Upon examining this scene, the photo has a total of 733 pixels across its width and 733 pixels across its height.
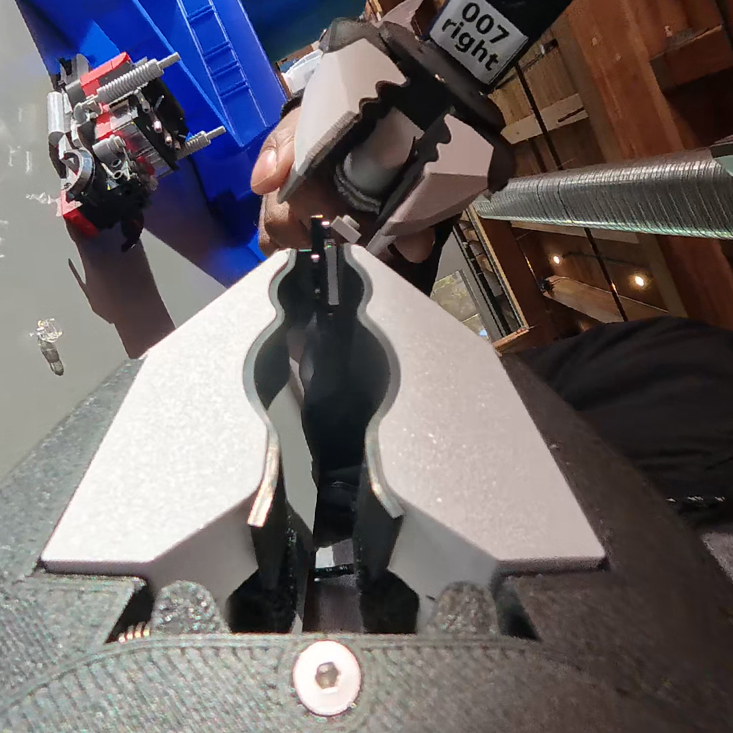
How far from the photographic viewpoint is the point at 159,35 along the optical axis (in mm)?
299

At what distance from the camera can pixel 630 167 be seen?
3.31 meters

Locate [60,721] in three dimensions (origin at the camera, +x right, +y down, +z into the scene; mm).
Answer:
(-27, 30, 50)

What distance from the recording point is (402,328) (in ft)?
0.34

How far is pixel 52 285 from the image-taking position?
18.5 centimetres

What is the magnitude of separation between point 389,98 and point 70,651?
19.7 cm

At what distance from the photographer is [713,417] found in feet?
1.18

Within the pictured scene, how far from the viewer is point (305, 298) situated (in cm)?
13.3

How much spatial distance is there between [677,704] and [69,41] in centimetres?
39.2

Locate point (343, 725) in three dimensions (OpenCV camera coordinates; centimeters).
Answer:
(-0.2, 3.0, 5.1)

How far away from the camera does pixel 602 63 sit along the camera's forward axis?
355.3 cm

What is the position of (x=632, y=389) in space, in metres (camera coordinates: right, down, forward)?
(0.180, 0.011, 0.396)

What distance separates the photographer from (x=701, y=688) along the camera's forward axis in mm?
60

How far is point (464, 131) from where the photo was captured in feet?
0.69

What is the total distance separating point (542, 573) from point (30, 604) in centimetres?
5.7
